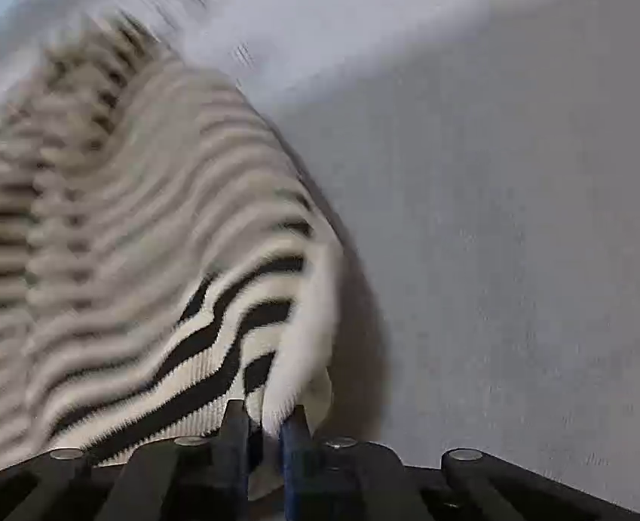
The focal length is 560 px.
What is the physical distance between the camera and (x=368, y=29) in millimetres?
304

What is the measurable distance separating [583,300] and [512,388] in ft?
0.132

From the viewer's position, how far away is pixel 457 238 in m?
0.210

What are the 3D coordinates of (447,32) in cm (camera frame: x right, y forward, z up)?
(7.0, 28.1, 12.2)

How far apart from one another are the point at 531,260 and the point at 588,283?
23 mm

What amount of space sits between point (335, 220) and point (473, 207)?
2.24 inches

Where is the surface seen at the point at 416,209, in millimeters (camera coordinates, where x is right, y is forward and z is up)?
(39, 224, 20)

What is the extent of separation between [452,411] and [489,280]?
0.162 ft

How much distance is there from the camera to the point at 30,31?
1.751 feet

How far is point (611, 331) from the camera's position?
170 mm

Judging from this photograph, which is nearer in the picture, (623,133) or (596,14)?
(623,133)

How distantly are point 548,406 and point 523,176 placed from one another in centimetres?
9.4

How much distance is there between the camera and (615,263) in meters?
0.182

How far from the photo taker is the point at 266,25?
34.3 centimetres

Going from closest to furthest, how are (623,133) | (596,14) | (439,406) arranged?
(439,406) < (623,133) < (596,14)

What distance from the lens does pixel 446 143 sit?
23.7cm

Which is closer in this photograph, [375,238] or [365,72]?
[375,238]

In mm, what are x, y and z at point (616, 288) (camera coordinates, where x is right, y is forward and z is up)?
(103, 177, -9)

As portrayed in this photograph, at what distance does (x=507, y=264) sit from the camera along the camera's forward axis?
19.7cm

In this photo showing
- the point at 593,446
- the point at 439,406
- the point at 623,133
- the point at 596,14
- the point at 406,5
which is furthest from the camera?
the point at 406,5

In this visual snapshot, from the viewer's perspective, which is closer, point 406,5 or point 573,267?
point 573,267

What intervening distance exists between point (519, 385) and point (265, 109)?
0.633 ft

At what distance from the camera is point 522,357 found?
17.7 centimetres
